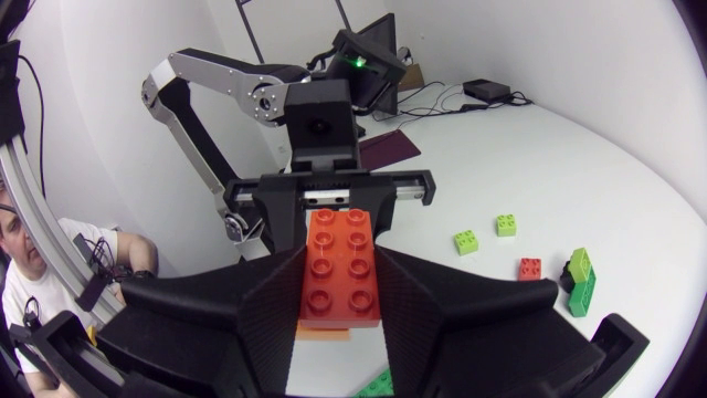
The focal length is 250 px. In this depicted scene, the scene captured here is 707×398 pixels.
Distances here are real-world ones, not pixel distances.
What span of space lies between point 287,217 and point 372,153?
66.1 cm

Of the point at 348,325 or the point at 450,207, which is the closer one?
the point at 348,325

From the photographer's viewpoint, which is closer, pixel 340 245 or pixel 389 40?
pixel 340 245

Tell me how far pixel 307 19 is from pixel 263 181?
263.4 cm

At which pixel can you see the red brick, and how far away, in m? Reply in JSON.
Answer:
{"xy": [341, 265], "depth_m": 0.107}

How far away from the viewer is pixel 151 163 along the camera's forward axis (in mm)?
1102

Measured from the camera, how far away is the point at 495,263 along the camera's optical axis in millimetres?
308

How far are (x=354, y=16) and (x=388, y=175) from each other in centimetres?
259.4

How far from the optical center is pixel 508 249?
1.040ft

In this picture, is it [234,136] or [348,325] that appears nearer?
[348,325]

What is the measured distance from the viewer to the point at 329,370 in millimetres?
259

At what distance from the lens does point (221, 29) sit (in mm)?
2126

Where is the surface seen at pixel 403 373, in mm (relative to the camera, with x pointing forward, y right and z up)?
(62, 19, -59)

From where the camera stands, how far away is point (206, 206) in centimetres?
151.7

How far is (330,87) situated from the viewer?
0.155 meters

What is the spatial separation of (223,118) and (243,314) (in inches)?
92.55

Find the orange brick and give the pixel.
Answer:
[326,333]

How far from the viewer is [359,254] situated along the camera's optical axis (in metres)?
0.111

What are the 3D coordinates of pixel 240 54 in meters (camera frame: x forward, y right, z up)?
(2.304, -1.127, 1.432)
